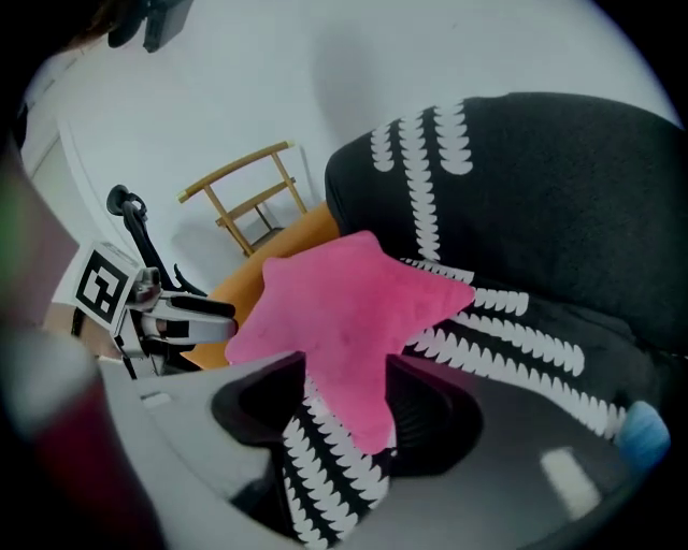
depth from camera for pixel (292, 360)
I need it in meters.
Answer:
Somewhere near 0.081 m.
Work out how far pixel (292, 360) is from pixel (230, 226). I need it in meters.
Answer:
Around 0.458 m.
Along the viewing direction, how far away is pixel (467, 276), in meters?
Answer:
0.244 m or so.
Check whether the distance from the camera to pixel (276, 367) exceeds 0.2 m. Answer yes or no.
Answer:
No.
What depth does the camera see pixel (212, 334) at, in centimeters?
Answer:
Depth: 13.5 cm.
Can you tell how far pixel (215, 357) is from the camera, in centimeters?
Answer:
31.1 cm from the camera.
